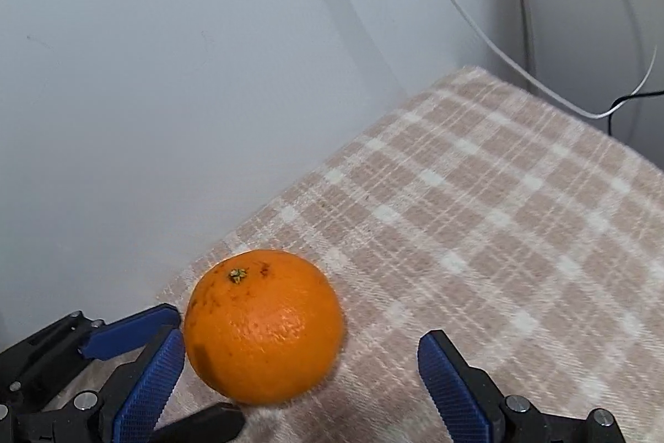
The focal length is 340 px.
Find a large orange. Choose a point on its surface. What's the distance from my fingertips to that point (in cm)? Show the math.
Where the fingertips would meet: pixel (301, 335), depth ≈ 12.9 cm
Large orange: pixel (263, 327), depth ≈ 12.1 cm
Ahead = object depth - fingertip depth = 12.1 - 12.9 = -0.8 cm
Right of the fingertips ≈ -1.4 cm
Down from the fingertips ≈ -0.5 cm
Straight-line distance = √(ahead² + right² + down²) = √((-0.8)² + (-1.4)² + (-0.5)²) = 1.7 cm
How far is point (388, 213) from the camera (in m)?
0.188
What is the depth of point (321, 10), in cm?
17.5
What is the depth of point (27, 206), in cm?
14.7
